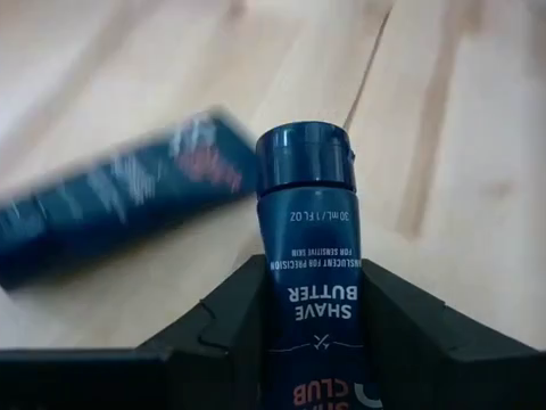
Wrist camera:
Q: Tell me the distance from the viewpoint to the small dark tube near (302, 205). In mm, please. Format: JSON
A: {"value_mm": 91}
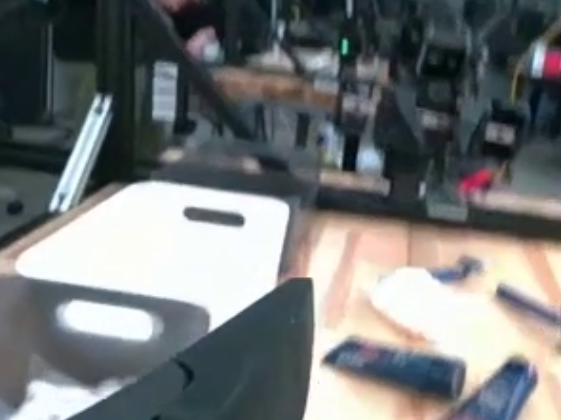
Q: Tell me the distance from the viewpoint to the spot at (358, 132). In mm, please. Format: JSON
A: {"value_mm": 594}
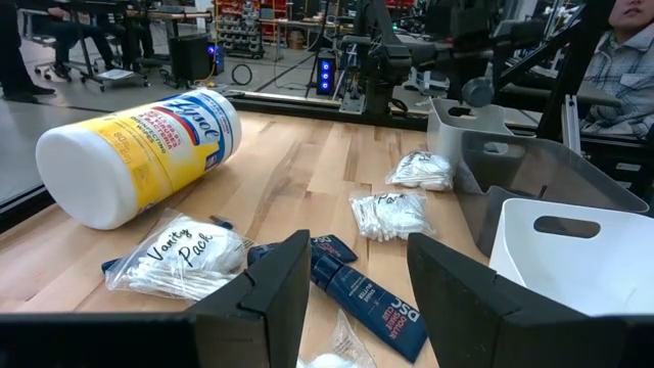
Q: Tell me the distance from the viewpoint to the spot at (226, 153). In mm, please. Format: JSON
A: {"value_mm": 438}
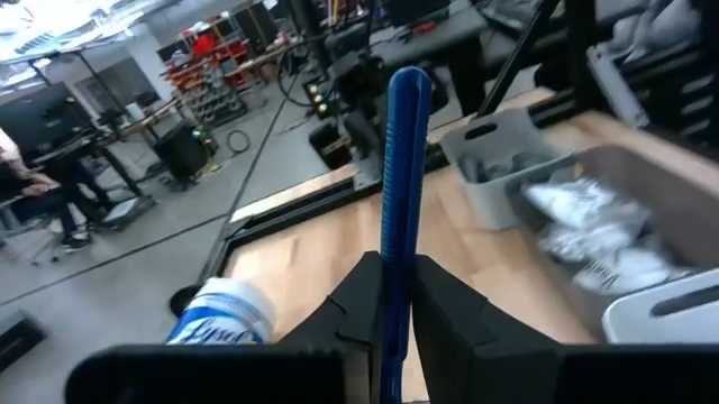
Q: Tell me the distance from the viewpoint to the thin blue razor handle near (401, 168). In mm, please. Format: JSON
A: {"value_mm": 91}
